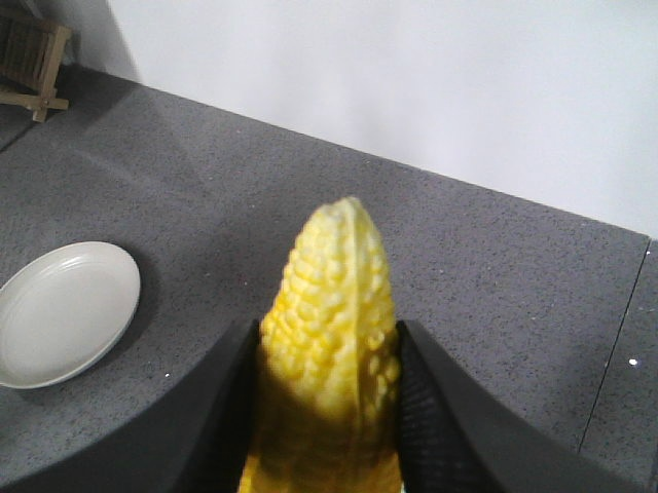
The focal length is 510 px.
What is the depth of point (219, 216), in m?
0.699
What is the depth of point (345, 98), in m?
0.672
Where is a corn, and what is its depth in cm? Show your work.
Pixel: (327, 349)
Edge pixels: (259, 345), (396, 345)
Span in pixels = 396 - 259 = 137 px
Physical span ≈ 2.9 cm
Distance from the camera = focal length · physical span / span in pixels = 510 · 2.9 / 137 = 10.8 cm
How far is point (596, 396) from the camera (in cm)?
46.9
